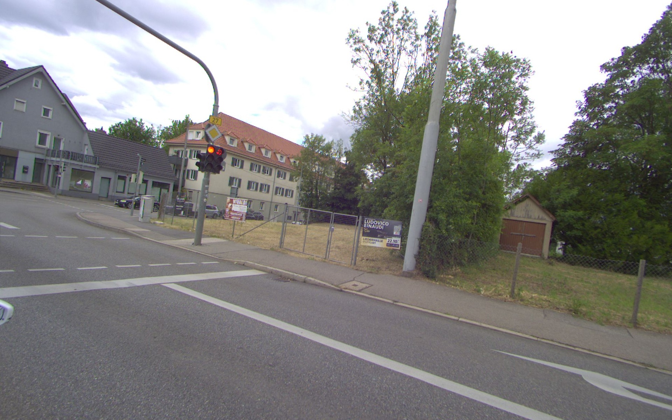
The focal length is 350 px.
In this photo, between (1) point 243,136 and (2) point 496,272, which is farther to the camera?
(1) point 243,136

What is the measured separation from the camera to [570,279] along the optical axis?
13.5 meters

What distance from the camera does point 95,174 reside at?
36.5 metres

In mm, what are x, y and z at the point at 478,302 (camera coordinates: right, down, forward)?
(3159, 1780, 7718)

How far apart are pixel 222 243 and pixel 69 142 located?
36607mm

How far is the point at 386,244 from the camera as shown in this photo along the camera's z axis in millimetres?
10598

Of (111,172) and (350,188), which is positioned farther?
(350,188)

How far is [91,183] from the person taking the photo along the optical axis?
36.4 meters

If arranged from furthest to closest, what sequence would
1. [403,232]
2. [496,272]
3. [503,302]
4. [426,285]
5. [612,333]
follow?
[496,272], [403,232], [426,285], [503,302], [612,333]

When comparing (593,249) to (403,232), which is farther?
(593,249)

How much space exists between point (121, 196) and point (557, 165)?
42.2 meters

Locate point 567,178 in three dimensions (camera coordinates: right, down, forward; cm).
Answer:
(1422, -242, 2136)

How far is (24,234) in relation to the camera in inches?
370

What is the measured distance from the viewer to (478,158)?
13.2m

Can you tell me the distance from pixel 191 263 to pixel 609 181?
74.7 ft

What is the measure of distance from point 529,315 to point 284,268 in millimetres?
5659

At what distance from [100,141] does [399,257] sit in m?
40.1

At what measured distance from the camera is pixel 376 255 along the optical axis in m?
13.2

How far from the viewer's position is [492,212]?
13703mm

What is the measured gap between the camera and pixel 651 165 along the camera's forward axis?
780 inches

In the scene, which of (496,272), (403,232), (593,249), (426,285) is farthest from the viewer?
(593,249)

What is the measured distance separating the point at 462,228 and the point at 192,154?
155 ft

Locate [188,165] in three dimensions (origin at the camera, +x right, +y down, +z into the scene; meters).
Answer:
(-21.80, -7.54, 50.51)
